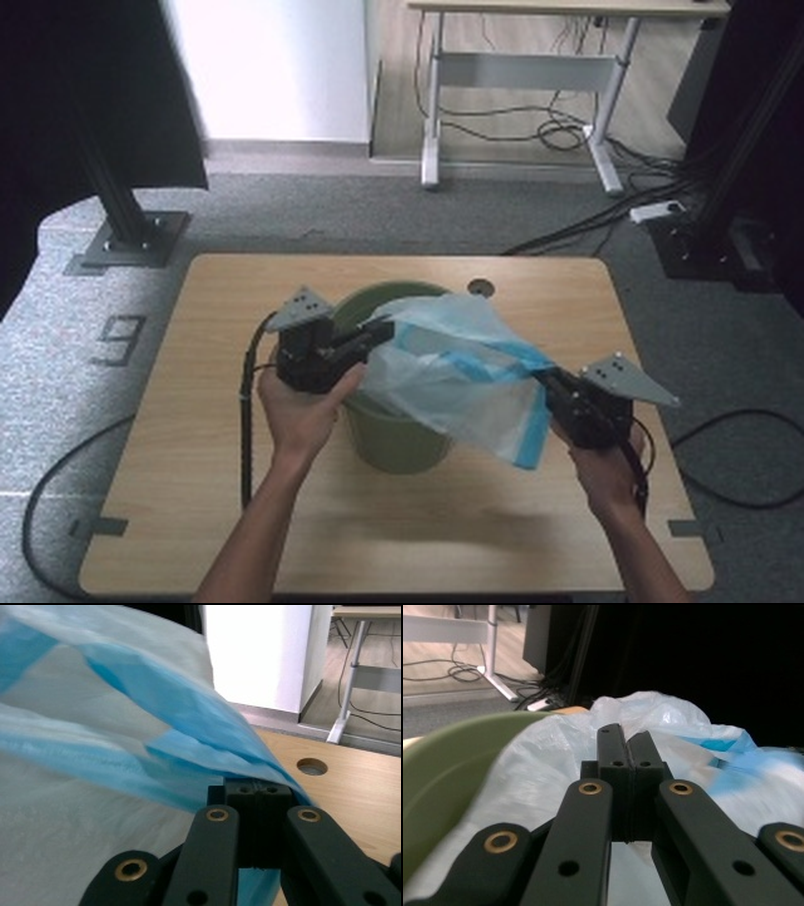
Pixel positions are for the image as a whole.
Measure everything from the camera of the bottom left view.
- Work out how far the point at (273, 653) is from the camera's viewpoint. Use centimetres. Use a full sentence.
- The estimated depth of the point at (273, 653) from the camera is 168.9 centimetres.
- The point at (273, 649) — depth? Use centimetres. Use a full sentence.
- From the lens, the point at (273, 649) is about 167.7 centimetres away.
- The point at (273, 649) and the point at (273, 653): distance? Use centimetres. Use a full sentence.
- Measured point to point, the point at (273, 649) and the point at (273, 653) are 2.3 centimetres apart.
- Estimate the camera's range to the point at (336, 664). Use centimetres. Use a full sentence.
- In this image, the depth of the point at (336, 664) is roughly 280.5 centimetres.
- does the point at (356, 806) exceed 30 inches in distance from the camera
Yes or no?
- no
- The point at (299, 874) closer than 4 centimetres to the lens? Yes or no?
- no
